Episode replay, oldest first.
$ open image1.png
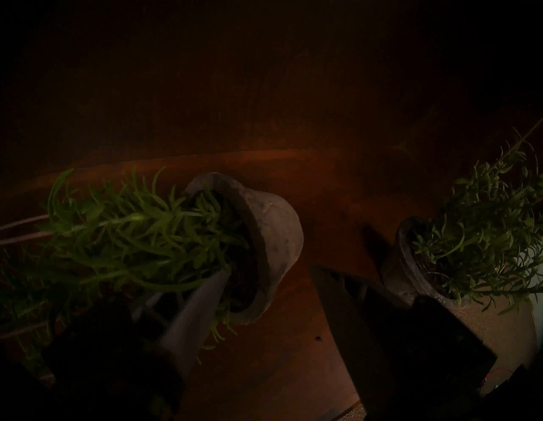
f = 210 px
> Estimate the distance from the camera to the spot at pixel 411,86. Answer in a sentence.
The camera's distance to the spot at pixel 411,86 comes out to 276 millimeters.
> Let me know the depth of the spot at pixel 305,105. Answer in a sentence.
Seen from the camera, the spot at pixel 305,105 lies at a depth of 246 millimeters.
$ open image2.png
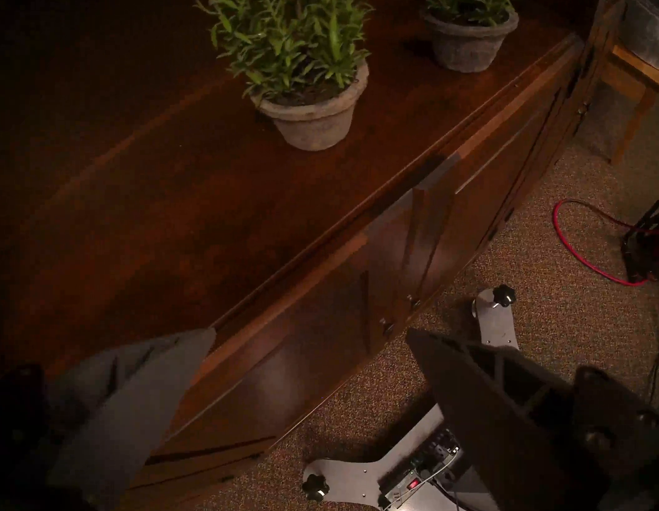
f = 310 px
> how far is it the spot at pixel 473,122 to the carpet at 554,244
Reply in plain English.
Straight-line distance, the spot at pixel 473,122 to the carpet at 554,244: 971 millimeters.
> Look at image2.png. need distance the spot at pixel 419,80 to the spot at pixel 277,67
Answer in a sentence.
Taking depth into account, the spot at pixel 419,80 and the spot at pixel 277,67 are 179 millimeters apart.
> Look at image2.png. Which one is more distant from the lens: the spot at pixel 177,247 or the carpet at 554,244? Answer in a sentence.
Comparing the carpet at 554,244 and the spot at pixel 177,247, the more distant object is the carpet at 554,244.
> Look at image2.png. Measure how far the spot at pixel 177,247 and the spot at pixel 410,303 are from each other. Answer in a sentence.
Going straight from the spot at pixel 177,247 to the spot at pixel 410,303 covers 483 millimeters.
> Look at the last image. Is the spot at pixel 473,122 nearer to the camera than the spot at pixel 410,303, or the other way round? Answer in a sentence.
Of the spot at pixel 410,303 and the spot at pixel 473,122, the lower depth value goes to the spot at pixel 473,122.
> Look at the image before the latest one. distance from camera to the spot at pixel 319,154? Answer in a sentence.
The spot at pixel 319,154 sits 315 millimeters from the camera.
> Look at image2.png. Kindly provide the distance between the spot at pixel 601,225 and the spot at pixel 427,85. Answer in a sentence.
Going straight from the spot at pixel 601,225 to the spot at pixel 427,85 covers 1157 millimeters.
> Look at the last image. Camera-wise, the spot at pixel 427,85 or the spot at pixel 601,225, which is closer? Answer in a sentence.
The nearer to the camera, of the spot at pixel 427,85 and the spot at pixel 601,225, is the spot at pixel 427,85.
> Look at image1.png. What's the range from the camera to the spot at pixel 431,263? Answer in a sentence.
The spot at pixel 431,263 is at a depth of 163 millimeters.
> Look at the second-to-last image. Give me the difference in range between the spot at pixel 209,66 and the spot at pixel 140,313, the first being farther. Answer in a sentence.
The range offset of the spot at pixel 209,66 beyond the spot at pixel 140,313 is 104 millimeters.
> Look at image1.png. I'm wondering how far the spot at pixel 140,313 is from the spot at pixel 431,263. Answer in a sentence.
A string stretched from the spot at pixel 431,263 to the spot at pixel 140,313 would measure 210 millimeters.
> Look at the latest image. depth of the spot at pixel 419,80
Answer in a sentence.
The camera sees the spot at pixel 419,80 at a depth of 309 millimeters.
